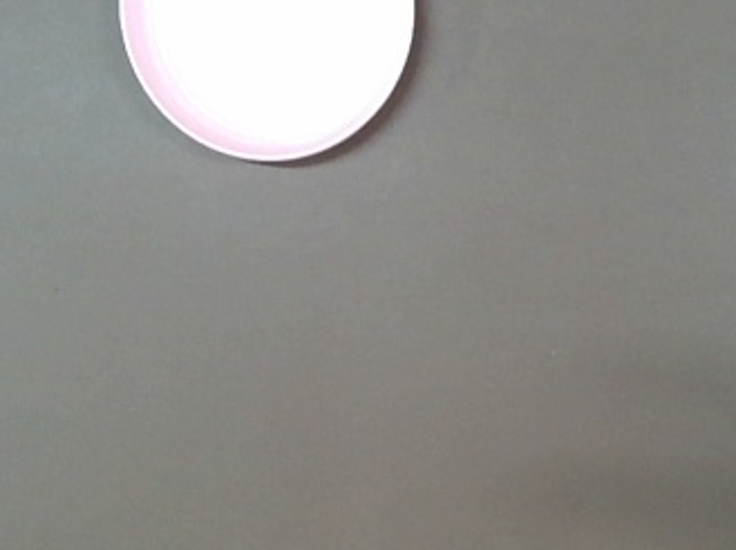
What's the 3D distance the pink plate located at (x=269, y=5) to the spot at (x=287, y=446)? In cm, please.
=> Roughly 31.3 cm in a straight line.
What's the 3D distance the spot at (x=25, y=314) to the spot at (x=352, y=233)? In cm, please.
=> Roughly 25.2 cm in a straight line.
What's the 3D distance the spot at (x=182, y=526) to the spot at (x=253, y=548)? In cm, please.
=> Roughly 5.7 cm in a straight line.
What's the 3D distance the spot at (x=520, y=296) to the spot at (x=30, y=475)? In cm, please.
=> Roughly 39.7 cm in a straight line.
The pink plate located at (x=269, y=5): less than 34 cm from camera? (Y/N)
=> N.
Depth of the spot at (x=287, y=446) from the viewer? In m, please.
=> It's about 0.651 m away.
